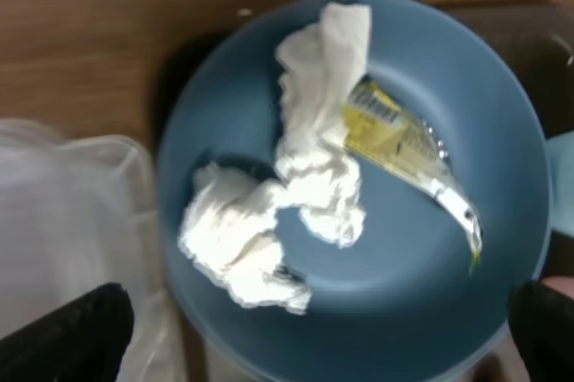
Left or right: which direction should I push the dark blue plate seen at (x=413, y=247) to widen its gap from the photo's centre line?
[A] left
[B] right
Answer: [B]
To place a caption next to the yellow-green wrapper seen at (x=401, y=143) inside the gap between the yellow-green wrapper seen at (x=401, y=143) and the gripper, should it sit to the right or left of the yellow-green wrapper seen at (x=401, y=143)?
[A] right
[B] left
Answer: [B]
